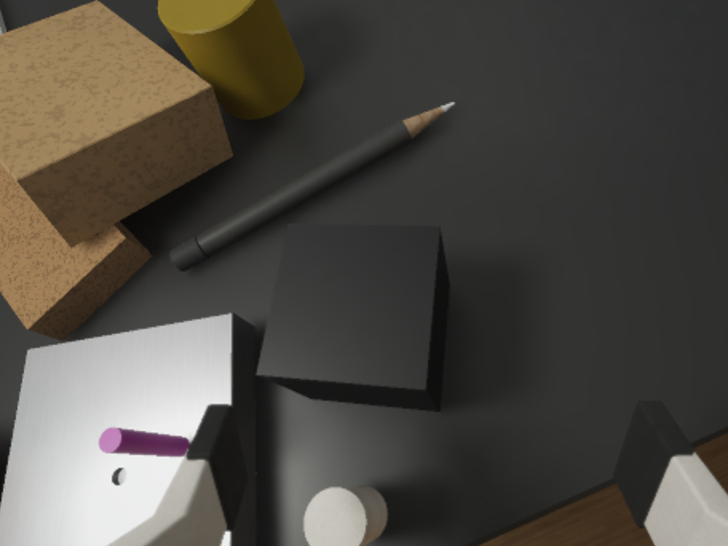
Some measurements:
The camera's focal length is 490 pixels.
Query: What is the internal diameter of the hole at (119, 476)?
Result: ~0.6 centimeters
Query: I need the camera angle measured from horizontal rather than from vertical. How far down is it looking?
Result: ~64 deg
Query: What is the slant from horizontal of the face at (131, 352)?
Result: ~0 deg
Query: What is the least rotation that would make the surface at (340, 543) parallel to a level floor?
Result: ~0 deg
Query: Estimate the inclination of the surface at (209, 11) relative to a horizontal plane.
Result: ~0 deg
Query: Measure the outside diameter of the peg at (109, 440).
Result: ~0.7 centimeters
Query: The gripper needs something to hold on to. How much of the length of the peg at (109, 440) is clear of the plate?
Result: ~3.6 centimeters
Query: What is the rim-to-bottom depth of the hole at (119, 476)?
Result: ~0.4 centimeters
